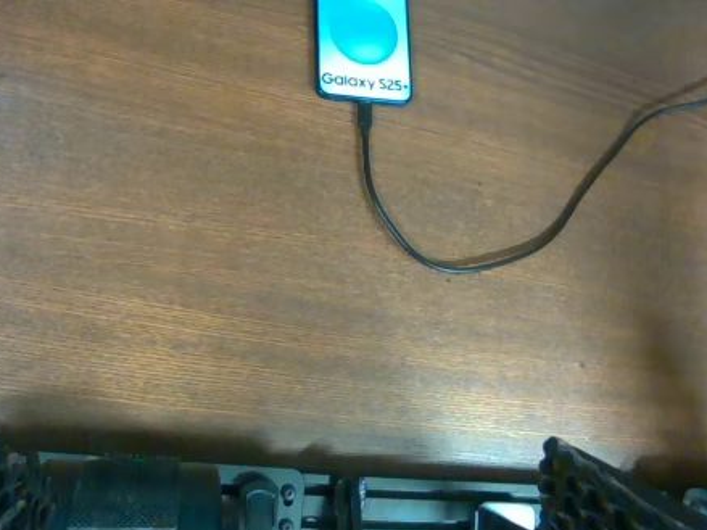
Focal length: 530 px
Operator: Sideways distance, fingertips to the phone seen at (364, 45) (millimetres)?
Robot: It's 50 millimetres right.
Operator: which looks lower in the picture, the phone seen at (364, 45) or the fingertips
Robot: In the picture, the fingertips appear lower than the phone seen at (364, 45).
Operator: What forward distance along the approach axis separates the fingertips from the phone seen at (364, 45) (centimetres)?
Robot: 36.6 centimetres in the pointing direction.
